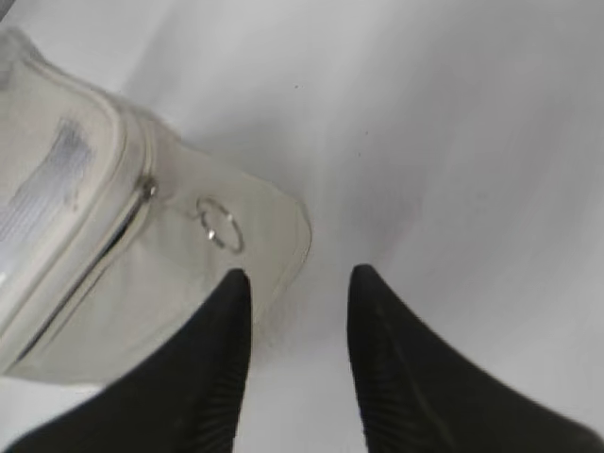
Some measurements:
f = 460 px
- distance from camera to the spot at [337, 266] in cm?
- 23.5 cm
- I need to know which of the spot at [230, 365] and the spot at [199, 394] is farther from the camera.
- the spot at [230, 365]
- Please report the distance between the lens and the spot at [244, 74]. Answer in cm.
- 30.8 cm
